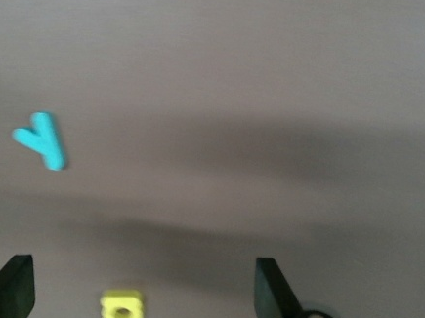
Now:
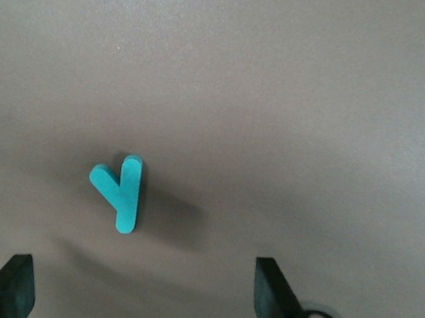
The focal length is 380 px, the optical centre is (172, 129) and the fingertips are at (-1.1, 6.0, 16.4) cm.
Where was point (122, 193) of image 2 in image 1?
[43, 140]
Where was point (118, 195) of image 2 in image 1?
[40, 143]
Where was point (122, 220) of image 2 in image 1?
[50, 161]
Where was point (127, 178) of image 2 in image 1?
[42, 128]
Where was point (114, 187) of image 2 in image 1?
[35, 138]
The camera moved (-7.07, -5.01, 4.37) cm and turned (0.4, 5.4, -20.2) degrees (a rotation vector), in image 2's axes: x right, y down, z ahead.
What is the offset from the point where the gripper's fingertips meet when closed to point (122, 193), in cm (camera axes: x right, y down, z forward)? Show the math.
Match in image 1: (43, 140)
Lens distortion: small
Corrected for the turn = (43, 140) rotated by (-0.4, -5.4, 20.2) degrees = (6, 90)
Shift in x = 6 − 122 = -116 px
Pixels from centre = 6 − 172 = -166 px
Depth = (focal length × move right − pixels from centre × move ahead) ÷ shift = (380 × (-7.07) − (-166) × 4.37) ÷ (-116) = (-2686.6 − (-725.42)) ÷ (-116) = -1961.18 ÷ (-116) = 16.9 cm
Right of the camera = (x − centre x) × depth ÷ focal length = (122 − 172) × 16.9 ÷ 380 = -2.2 cm
Down from the camera = (y − centre y) × depth ÷ focal length = (193 − 129) × 16.9 ÷ 380 = 2.8 cm
From the fingertips = (right, down, depth) − fingertips = (-2.2, 2.8, 16.9) − (-1.1, 6.0, 16.4) = (-1.1, -3.2, 0.5) cm
Between the fingers? no
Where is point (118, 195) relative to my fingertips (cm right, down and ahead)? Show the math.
Match in image 1: (40, 143)
Lens distortion: small
Corrected for the turn = (40, 143) rotated by (-0.4, -5.4, 20.2) degrees = (2, 92)
Shift in x = 2 − 118 = -116 px
Pixels from centre = 2 − 172 = -170 px
Depth = (focal length × move right − pixels from centre × move ahead) ÷ shift = (380 × (-7.07) − (-170) × 4.37) ÷ (-116) = (-2686.6 − (-742.9)) ÷ (-116) = -1943.7 ÷ (-116) = 16.8 cm
Right of the camera = (x − centre x) × depth ÷ focal length = (118 − 172) × 16.8 ÷ 380 = -2.4 cm
Down from the camera = (y − centre y) × depth ÷ focal length = (195 − 129) × 16.8 ÷ 380 = 2.9 cm
From the fingertips = (right, down, depth) − fingertips = (-2.4, 2.9, 16.8) − (-1.1, 6.0, 16.4) = (-1.3, -3.1, 0.4) cm
Between the fingers? no
